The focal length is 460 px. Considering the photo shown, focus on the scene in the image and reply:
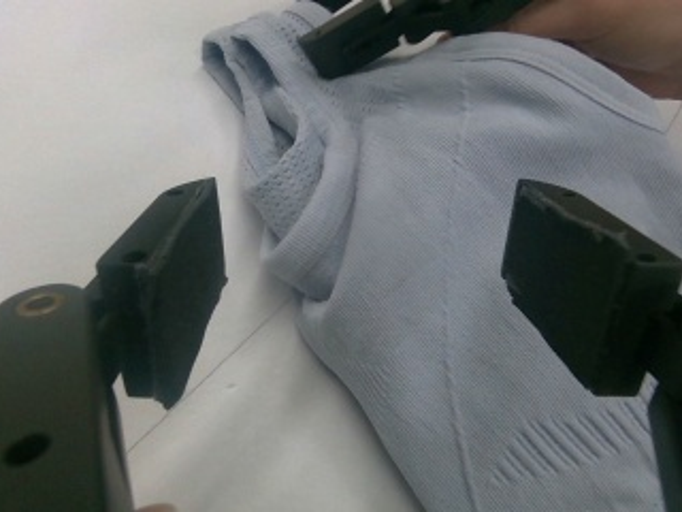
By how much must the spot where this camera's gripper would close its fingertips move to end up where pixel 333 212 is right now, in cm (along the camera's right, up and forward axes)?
(-0.6, 1.1, 5.8)

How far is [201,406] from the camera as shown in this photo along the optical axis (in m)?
0.16

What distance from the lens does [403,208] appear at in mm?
168

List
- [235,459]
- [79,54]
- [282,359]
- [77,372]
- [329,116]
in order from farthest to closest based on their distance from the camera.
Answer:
[79,54], [329,116], [282,359], [235,459], [77,372]

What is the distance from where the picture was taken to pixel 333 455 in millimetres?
159

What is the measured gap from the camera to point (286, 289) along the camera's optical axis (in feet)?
0.61

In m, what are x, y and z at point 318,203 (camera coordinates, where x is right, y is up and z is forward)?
(-0.008, 0.019, 0.165)

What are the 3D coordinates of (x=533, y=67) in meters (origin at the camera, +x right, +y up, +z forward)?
(0.073, 0.072, 0.175)

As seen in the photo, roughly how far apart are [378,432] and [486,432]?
3.6cm

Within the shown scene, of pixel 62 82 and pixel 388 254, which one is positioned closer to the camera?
pixel 388 254

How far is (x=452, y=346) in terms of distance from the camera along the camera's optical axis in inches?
6.15

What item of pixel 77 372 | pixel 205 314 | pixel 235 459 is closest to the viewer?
pixel 77 372

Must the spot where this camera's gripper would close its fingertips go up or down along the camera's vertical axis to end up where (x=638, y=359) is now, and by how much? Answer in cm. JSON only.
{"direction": "down", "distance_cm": 2.3}

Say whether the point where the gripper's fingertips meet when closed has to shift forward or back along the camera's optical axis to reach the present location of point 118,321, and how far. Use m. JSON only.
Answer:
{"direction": "back", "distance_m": 0.033}

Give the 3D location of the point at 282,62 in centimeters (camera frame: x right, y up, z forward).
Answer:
(-2.7, 8.7, 20.8)

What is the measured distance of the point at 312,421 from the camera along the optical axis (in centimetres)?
16.3

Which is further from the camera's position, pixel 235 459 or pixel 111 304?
pixel 235 459

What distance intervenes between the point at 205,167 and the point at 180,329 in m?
0.13

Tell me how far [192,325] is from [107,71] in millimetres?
179

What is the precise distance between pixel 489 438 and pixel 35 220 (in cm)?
18.1

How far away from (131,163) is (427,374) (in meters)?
0.15

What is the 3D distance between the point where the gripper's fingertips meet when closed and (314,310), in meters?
0.07

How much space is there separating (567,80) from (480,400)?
0.12m

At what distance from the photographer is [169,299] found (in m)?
0.08

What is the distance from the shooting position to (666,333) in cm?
7.8

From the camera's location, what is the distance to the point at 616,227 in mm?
86

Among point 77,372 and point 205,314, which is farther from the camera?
point 205,314
